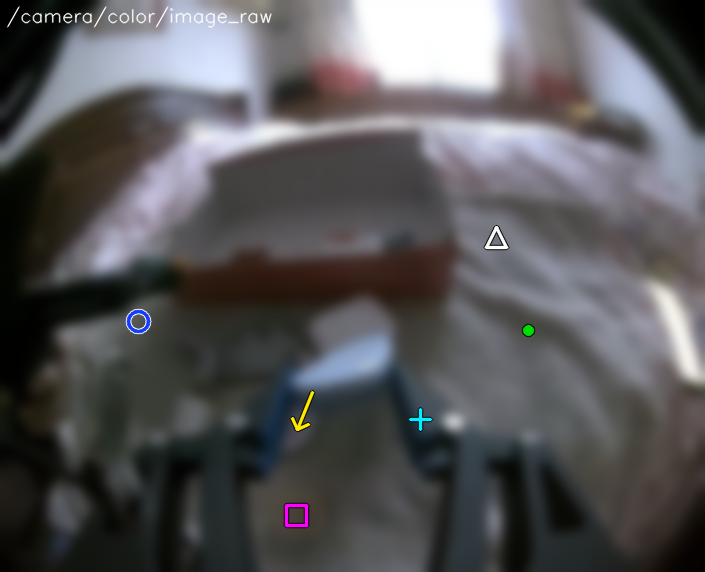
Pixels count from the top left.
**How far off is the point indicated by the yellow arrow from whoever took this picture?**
roughly 0.152 m

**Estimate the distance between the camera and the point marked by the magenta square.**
roughly 0.111 m

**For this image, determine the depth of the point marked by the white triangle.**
roughly 0.237 m

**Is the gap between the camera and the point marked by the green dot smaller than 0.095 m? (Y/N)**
N

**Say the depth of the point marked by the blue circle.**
roughly 0.251 m

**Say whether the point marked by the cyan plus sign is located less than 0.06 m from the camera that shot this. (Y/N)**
N

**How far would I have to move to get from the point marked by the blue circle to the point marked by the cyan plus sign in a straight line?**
roughly 0.315 m

